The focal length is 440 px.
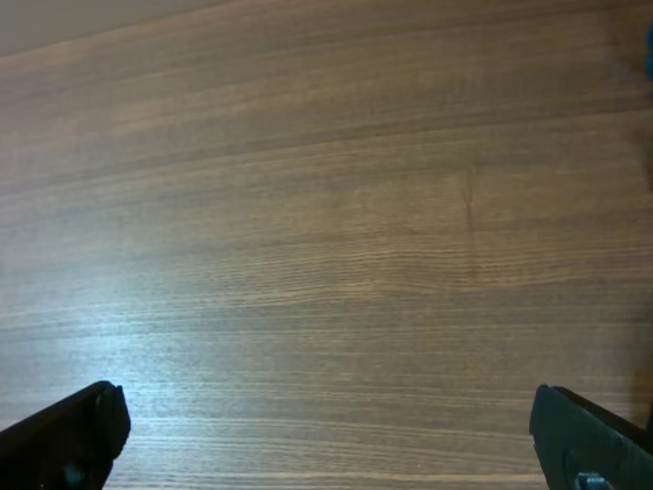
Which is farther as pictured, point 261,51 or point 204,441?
point 261,51

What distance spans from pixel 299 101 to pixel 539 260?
0.855 feet

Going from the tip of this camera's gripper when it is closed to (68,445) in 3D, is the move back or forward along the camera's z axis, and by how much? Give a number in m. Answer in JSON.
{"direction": "back", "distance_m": 0.018}

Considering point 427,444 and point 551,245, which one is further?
point 551,245

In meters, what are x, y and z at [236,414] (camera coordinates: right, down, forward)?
(-0.064, 0.121, 0.315)

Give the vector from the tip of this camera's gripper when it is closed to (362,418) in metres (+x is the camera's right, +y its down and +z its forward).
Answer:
(0.024, 0.082, 0.200)

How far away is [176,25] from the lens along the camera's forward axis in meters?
0.526

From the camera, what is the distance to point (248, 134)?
1.398 ft

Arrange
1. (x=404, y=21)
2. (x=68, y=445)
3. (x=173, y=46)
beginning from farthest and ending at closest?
1. (x=173, y=46)
2. (x=404, y=21)
3. (x=68, y=445)

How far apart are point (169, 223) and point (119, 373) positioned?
0.133 m

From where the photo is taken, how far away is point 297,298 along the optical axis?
342 mm

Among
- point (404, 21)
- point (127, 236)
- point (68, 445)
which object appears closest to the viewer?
point (68, 445)

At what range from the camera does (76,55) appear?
1.792ft

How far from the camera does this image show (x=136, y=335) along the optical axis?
36.0cm

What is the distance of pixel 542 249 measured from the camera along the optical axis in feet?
1.038

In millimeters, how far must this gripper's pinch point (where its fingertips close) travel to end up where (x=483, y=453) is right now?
222

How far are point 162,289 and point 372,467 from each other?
218mm

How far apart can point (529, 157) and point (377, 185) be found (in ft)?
0.404

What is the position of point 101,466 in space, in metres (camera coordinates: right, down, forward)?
(-0.045, 0.044, 0.088)

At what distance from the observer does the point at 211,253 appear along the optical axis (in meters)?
0.377

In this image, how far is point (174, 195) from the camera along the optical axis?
413mm

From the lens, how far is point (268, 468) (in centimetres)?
29.4

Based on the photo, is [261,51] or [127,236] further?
[261,51]

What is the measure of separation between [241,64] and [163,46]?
115 mm

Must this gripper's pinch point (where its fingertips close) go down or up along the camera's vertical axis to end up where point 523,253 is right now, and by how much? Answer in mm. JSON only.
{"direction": "up", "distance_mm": 28}

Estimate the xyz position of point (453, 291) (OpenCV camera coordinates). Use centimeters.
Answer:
(9.2, 3.4, 31.8)

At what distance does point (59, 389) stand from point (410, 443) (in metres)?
0.279
